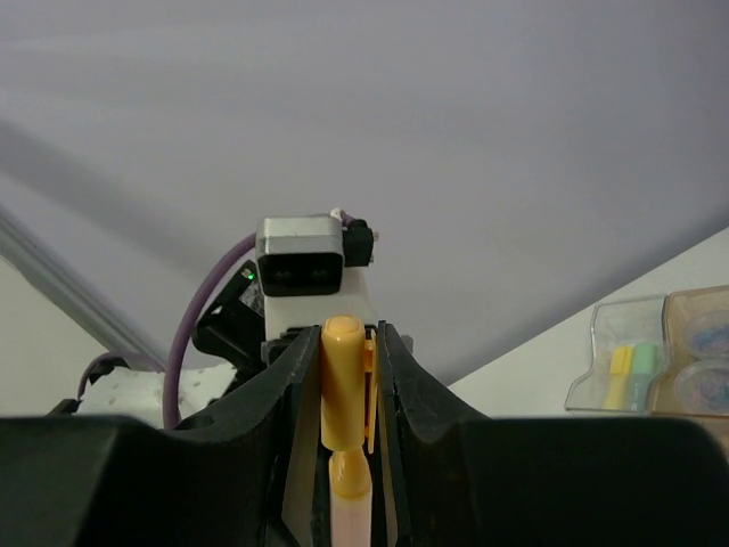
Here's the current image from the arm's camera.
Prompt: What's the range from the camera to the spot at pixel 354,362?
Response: Roughly 13 cm from the viewpoint.

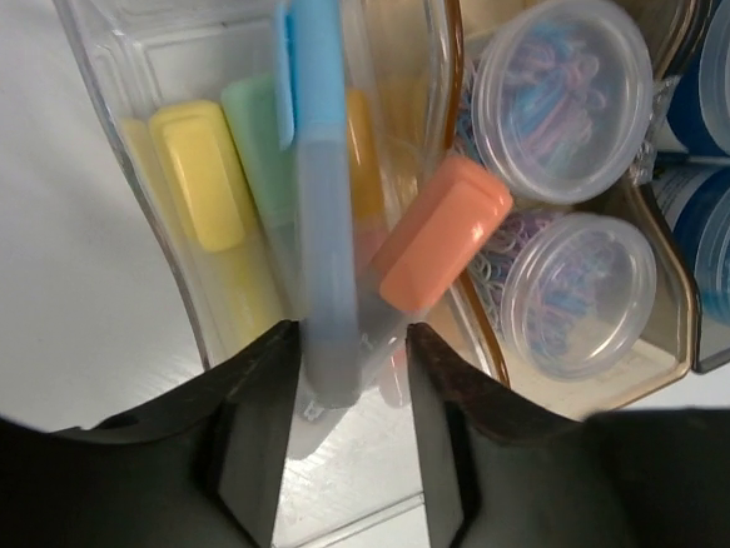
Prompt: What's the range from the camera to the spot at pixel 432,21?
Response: Roughly 12 cm from the viewpoint.

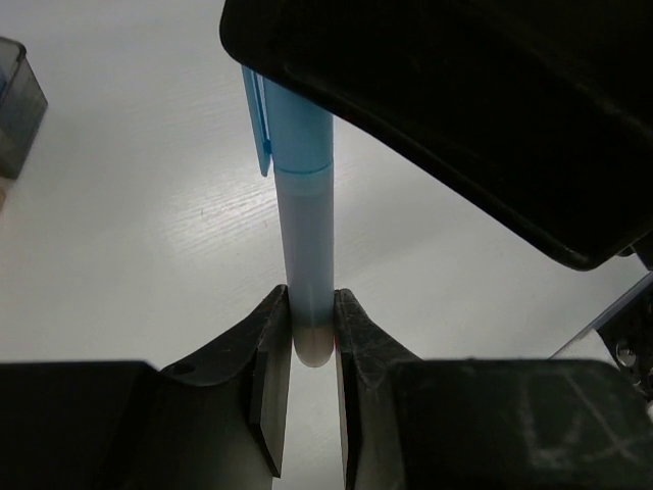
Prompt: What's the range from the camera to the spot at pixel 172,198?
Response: Roughly 34 cm from the viewpoint.

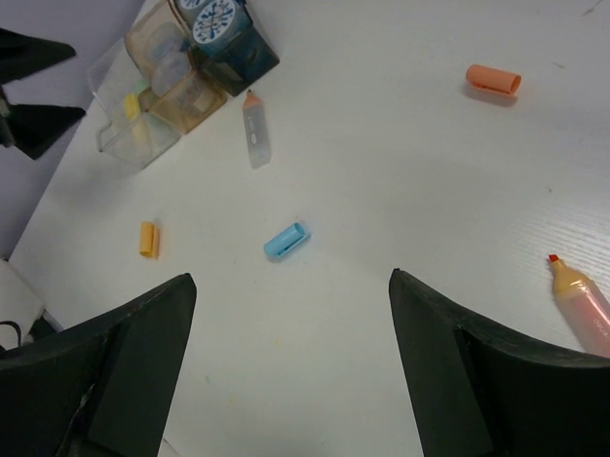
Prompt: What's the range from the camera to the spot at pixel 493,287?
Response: Roughly 28 cm from the viewpoint.

